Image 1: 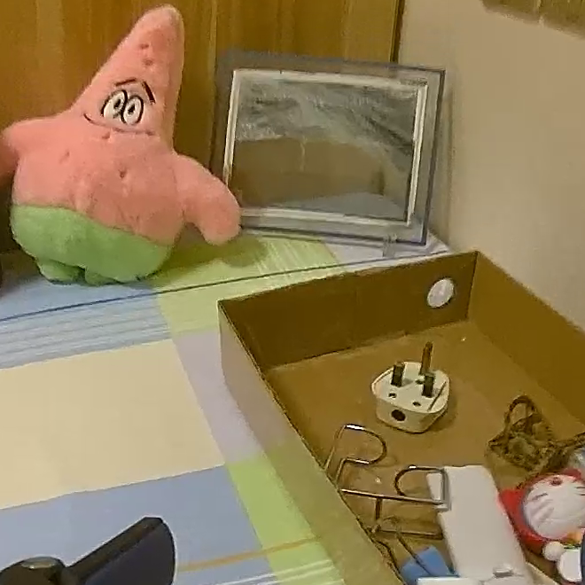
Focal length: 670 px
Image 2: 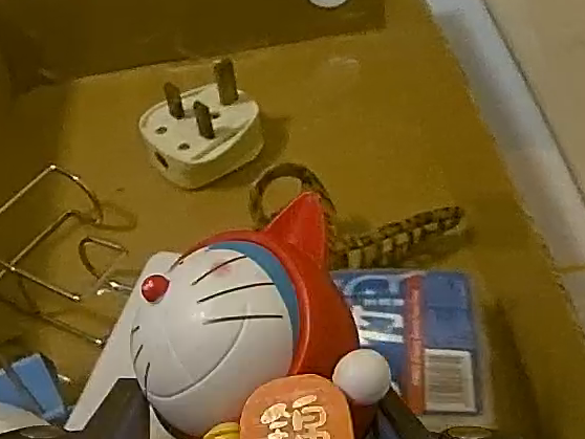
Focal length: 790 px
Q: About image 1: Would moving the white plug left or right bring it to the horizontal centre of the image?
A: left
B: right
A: A: left
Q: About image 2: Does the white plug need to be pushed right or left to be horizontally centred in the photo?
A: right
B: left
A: A: right
